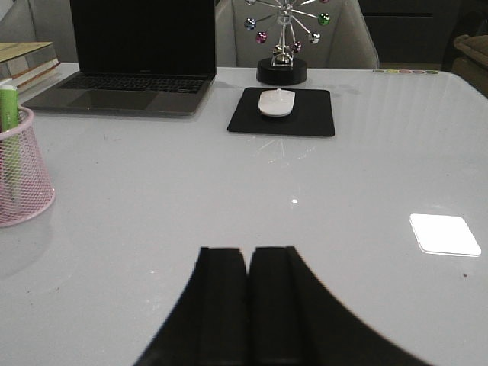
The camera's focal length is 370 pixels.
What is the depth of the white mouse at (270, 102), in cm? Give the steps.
Actual size ≈ 5.6 cm
Edge pixels: (258, 102), (293, 102)
Apparent size = 293 − 258 = 35 px
Distance = focal length × actual size / apparent size = 370 × 5.6 / 35 = 59.2 cm
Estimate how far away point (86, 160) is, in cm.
50.4
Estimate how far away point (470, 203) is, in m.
0.42
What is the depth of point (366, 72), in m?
0.82
